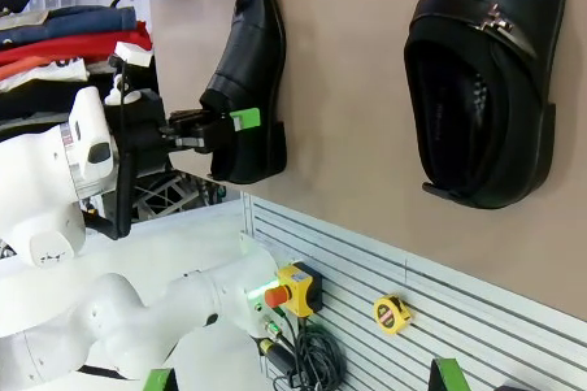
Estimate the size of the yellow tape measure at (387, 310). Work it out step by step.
True size ≈ 6.1 cm
Endpoints: (377, 300), (404, 327)
Size in the image = √((404 − 377)² + (327 − 300)²) = 38 px
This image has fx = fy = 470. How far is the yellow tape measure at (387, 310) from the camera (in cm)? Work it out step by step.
Distance = focal length × true size ÷ size in the image = 470 × 6.1 ÷ 38 = 75.4 cm
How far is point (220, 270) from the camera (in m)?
0.979
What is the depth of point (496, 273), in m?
0.387
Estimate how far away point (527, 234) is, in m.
0.350
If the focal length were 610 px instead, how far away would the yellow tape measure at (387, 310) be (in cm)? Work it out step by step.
Distance = focal length × true size ÷ size in the image = 610 × 6.1 ÷ 38 = 97.9 cm
